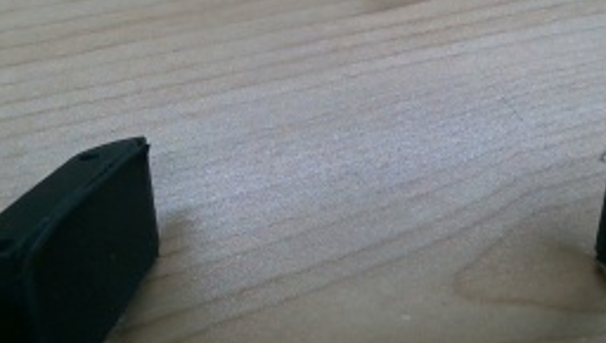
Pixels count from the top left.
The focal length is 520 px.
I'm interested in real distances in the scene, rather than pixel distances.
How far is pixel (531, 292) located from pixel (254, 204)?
2.2 in
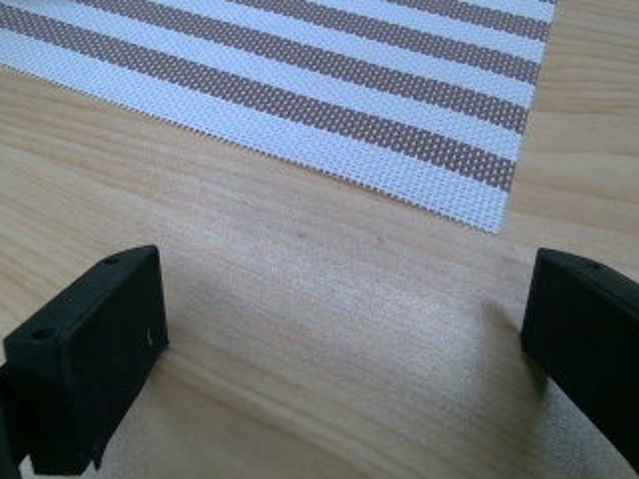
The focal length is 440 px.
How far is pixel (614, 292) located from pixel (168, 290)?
3.6 in
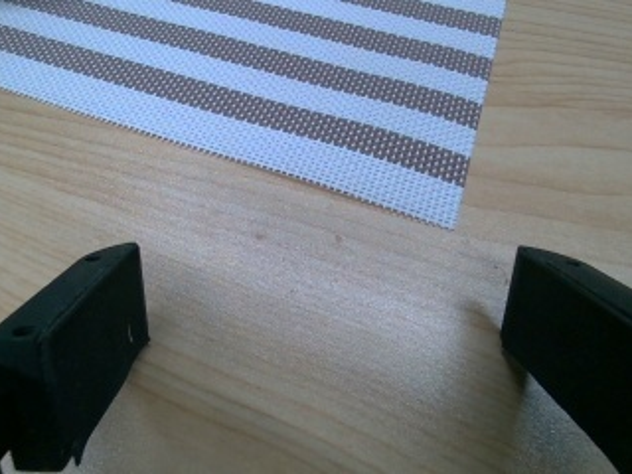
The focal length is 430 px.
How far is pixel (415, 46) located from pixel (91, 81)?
4.3 in
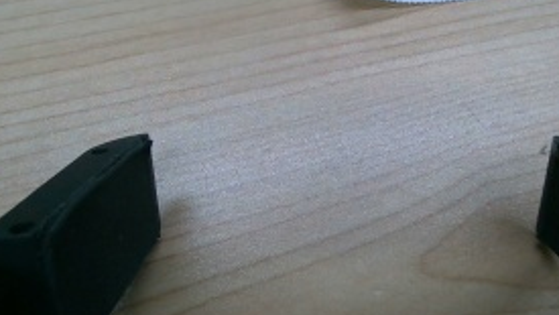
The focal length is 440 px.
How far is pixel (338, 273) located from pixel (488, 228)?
1.4 in
